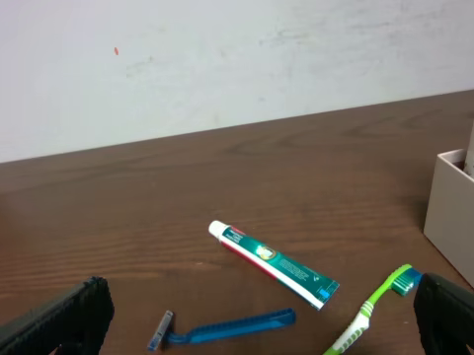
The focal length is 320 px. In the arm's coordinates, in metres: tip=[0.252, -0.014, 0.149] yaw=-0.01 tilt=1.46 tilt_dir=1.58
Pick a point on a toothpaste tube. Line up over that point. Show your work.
Toothpaste tube: at (313, 286)
Spot straight below the gripper: below the picture
Offset right in the picture ≈ 0.032 m
Offset up in the picture ≈ 0.121 m
Picture right, in the arm's axes = (cos(yaw), sin(yaw)) = (cos(-0.01), sin(-0.01)) = (1.000, -0.010)
Picture up, in the arm's axes = (-sin(yaw), cos(yaw)) = (0.010, 1.000)
Move = offset right × picture right + offset up × picture up = 0.032 × (1.000, -0.010) + 0.121 × (0.010, 1.000) = (0.033, 0.121) m
New position = tip + move = (0.252, -0.014) + (0.033, 0.121) = (0.285, 0.107) m
Distance to move = √(0.033² + 0.121²) = 0.125 m
Lined up before moving (within 0.02 m)? 0.125 ≥ 0.02, so no
